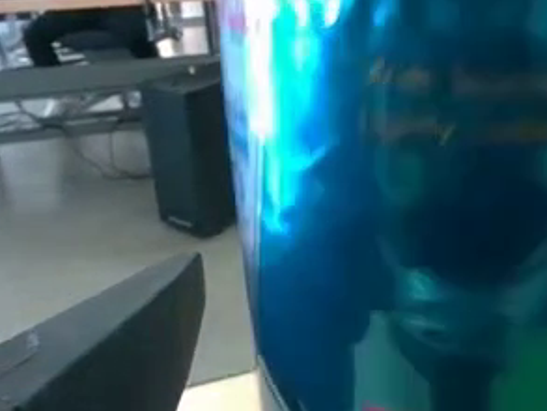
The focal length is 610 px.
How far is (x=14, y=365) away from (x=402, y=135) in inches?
1.94

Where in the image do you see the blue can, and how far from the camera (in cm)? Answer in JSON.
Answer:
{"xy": [463, 202], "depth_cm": 5.4}

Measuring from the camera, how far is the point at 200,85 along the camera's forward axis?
2234 mm

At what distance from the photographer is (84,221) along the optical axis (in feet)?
8.48

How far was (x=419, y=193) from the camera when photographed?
0.05 meters

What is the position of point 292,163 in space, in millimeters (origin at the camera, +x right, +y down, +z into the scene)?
(2, -4, 61)

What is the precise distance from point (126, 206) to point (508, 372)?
269.6 centimetres

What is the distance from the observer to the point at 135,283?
9.6cm

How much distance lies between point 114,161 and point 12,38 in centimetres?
107.5

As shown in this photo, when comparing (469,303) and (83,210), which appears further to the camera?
(83,210)

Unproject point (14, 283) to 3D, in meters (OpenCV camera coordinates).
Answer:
(-0.860, 0.258, 2.205)

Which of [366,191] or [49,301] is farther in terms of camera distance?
[49,301]

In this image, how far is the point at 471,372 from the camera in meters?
0.06

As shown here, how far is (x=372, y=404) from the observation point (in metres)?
0.07

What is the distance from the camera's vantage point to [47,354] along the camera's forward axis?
0.07 meters

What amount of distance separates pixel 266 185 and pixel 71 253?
2404 millimetres

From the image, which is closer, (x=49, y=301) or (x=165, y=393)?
(x=165, y=393)

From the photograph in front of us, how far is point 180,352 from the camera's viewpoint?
10.0 centimetres
